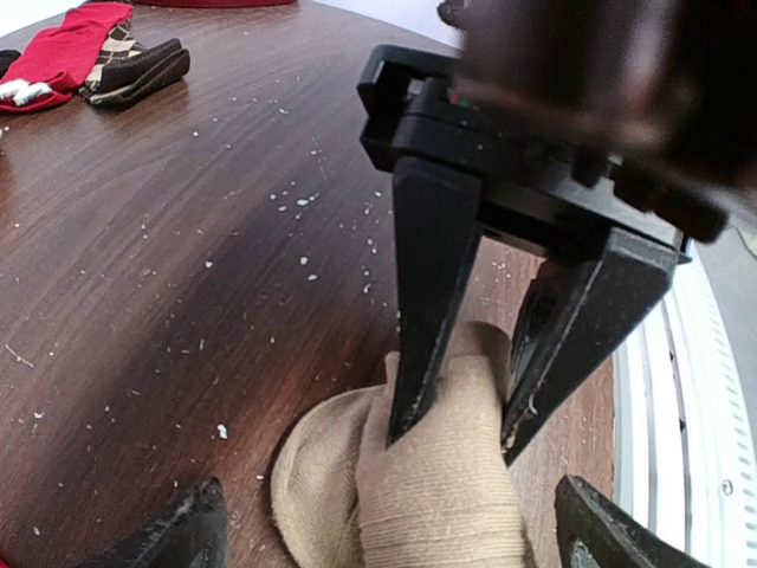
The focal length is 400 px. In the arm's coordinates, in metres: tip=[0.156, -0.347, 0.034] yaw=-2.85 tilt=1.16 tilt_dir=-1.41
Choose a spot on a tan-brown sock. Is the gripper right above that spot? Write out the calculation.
Tan-brown sock: at (314, 496)
Where the gripper would land: (392, 499)
Error right in the picture ≈ -0.019 m
Error up in the picture ≈ 0.004 m
Picture right, in the arm's axes = (cos(yaw), sin(yaw)) = (cos(-2.85), sin(-2.85)) = (-0.958, -0.287)
Picture up, in the arm's axes = (-sin(yaw), cos(yaw)) = (0.287, -0.958)
Move = error right × picture right + error up × picture up = -0.019 × (-0.958, -0.287) + 0.004 × (0.287, -0.958) = (0.019, 0.002) m
Target = tip + move = (0.156, -0.347) + (0.019, 0.002) = (0.175, -0.345) m
Length of the move = √(0.019² + 0.002²) = 0.019 m
Lined up (within 0.02 m)? 0.019 < 0.02, so yes
